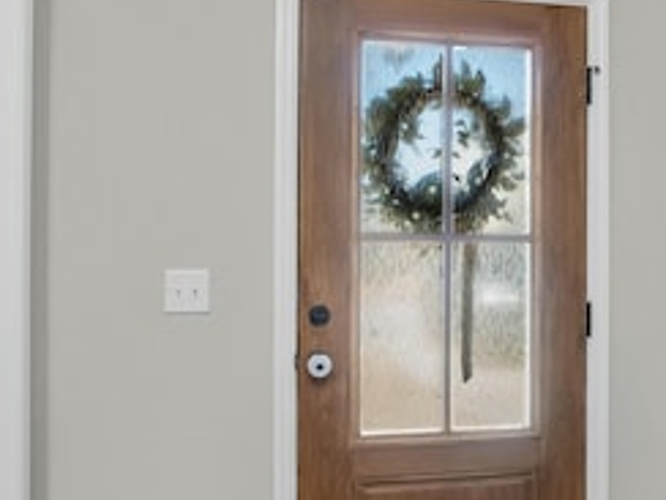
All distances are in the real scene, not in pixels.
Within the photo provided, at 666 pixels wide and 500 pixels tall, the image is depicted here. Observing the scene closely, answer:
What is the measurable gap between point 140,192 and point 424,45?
3.12 feet

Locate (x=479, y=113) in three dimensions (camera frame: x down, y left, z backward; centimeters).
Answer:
(-43, -46, -268)

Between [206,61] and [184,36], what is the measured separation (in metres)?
0.09

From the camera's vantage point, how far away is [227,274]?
2.60m

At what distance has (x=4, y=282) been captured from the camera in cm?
217

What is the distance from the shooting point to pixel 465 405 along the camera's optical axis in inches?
105

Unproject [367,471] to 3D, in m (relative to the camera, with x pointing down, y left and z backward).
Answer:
(0.67, -0.11, -2.63)

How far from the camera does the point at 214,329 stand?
2597mm

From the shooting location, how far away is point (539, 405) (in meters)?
2.69

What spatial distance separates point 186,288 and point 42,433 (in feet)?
1.78

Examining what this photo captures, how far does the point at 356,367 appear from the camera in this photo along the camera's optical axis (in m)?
2.64

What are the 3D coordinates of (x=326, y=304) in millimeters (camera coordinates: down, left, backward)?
(164, 10, -2620)

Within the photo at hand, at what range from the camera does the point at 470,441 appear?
8.74 ft

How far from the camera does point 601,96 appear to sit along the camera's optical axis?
106 inches

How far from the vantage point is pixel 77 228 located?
2559mm

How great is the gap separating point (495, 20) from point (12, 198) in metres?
1.48

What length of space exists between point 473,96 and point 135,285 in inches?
45.5

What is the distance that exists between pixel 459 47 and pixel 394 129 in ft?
1.08
